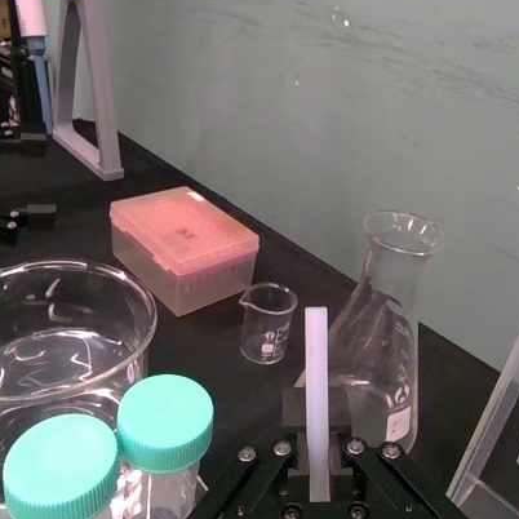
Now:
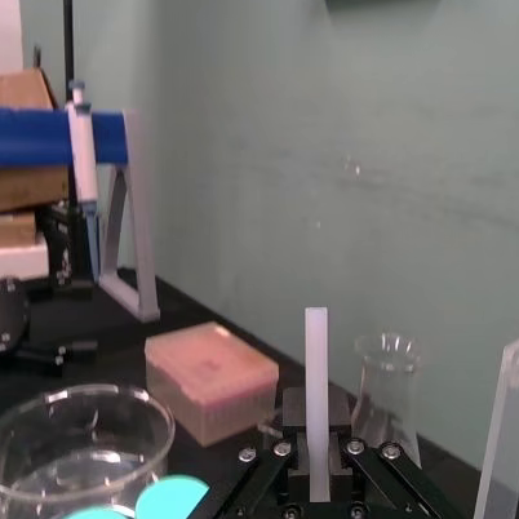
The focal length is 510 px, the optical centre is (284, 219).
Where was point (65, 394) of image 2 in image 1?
[21, 269]
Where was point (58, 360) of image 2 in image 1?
[10, 225]
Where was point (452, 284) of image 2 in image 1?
[436, 157]
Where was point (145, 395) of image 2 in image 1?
[121, 275]
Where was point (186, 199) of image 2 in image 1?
[147, 46]
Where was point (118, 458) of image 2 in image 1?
[89, 336]
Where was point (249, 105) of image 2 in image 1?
out of view
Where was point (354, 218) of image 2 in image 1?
[337, 79]
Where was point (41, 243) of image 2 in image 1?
out of view
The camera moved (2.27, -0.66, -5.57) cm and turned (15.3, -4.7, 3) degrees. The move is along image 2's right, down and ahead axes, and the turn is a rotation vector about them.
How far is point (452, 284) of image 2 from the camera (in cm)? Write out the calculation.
In image 1: (436, 157)
Lens distortion: small
With the camera's turn undone = (436, 157) rotated by (-15.3, 4.7, -3) degrees = (483, 285)
Shift in x = 483 − 452 = 31 px
Pixels from centre = 483 − 284 = 199 px
Depth = (focal length × move right − pixels from centre × move ahead) ÷ shift = (510 × 2.27 − 199 × (-5.57)) ÷ 31 = (1157.7 − (-1108.43)) ÷ 31 = 2266.13 ÷ 31 = 73.1 cm
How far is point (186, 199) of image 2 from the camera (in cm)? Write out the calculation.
In image 1: (147, 46)
Lens distortion: small
With the camera's turn undone = (147, 46) rotated by (-15.3, 4.7, -3) degrees = (192, 196)
Shift in x = 192 − 186 = 6 px, too small to triangulate
Estimated depth ≈ 130.9 cm
